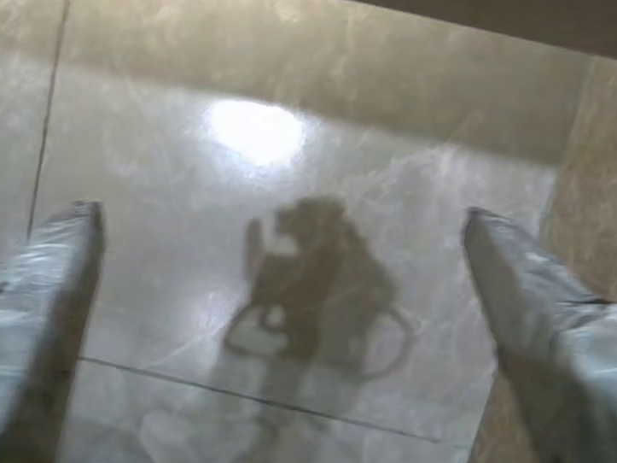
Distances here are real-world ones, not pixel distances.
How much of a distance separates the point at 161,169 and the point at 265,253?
0.151 metres

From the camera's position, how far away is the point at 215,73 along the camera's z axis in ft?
1.973

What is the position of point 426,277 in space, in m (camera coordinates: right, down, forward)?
(0.129, 0.052, 0.637)

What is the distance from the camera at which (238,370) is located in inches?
25.22

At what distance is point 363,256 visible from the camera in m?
0.632

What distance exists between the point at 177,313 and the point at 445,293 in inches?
12.13

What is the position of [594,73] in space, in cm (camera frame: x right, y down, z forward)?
(29.3, -16.3, 61.5)

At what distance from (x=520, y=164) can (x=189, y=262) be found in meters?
0.380

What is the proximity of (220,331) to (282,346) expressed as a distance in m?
0.074

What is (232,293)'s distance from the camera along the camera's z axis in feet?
2.067

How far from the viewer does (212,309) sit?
2.070 feet

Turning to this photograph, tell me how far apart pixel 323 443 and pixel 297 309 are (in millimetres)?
168

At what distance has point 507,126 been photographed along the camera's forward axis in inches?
24.61

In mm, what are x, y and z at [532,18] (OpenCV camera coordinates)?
(141, -135, 375)

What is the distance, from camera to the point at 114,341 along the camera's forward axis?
62.9 cm

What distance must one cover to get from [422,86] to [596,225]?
8.65 inches

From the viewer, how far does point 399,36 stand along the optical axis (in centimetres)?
60.9

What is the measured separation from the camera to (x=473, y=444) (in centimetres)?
65.8
